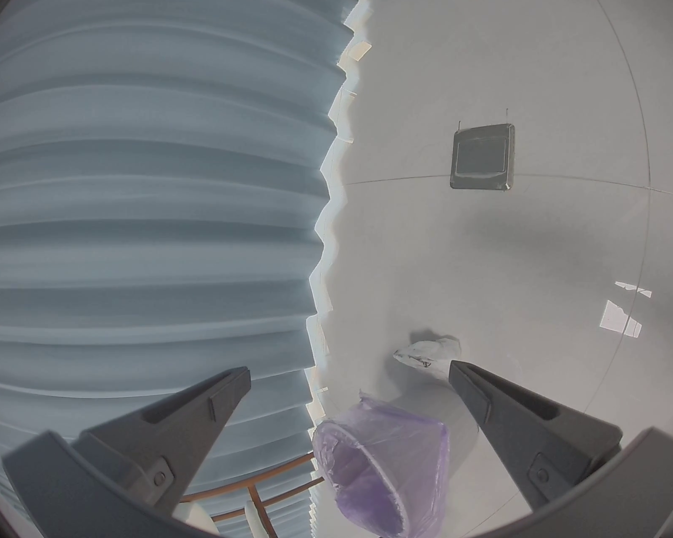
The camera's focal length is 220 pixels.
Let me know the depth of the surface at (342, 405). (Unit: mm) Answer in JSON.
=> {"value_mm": 724}
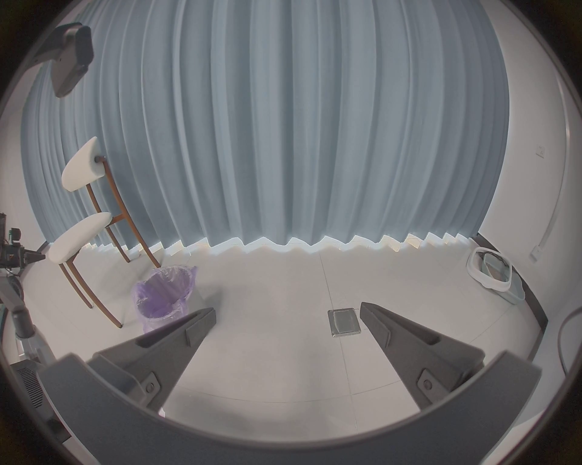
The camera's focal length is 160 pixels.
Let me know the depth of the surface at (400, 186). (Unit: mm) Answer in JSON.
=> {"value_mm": 685}
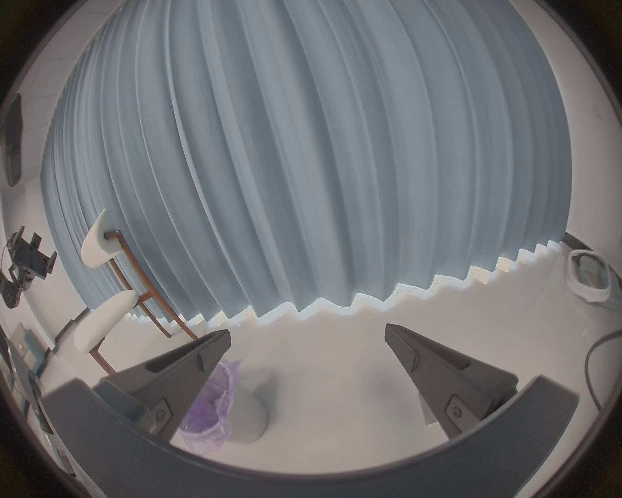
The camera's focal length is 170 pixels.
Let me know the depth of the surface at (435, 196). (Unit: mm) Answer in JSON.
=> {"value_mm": 474}
